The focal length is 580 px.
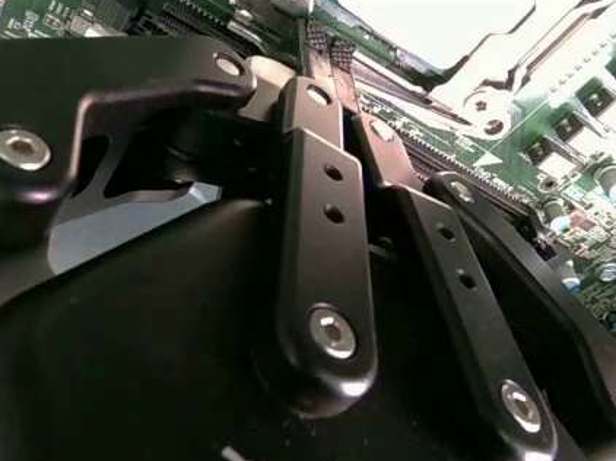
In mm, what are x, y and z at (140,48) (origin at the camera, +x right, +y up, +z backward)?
(-30, 33, -101)

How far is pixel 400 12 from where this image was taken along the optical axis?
13.7 centimetres

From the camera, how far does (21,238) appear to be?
72 mm

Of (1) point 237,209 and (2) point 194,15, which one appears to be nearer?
(1) point 237,209

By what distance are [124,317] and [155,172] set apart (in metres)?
0.052

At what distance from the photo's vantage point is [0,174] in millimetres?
66

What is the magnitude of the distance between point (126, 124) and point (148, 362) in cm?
4.7

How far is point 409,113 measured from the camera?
16.6 cm

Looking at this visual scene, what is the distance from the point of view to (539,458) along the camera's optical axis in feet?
0.248

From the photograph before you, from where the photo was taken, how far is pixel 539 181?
187 millimetres

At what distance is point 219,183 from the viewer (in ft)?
0.385

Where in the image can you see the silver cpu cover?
(488, 82)

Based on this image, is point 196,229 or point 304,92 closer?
point 196,229

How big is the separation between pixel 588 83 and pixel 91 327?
0.151 metres

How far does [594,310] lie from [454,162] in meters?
0.100

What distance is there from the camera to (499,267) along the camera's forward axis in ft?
0.385

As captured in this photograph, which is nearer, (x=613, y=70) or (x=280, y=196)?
(x=280, y=196)

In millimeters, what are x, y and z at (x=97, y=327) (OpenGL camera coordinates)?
(-23, -11, -64)
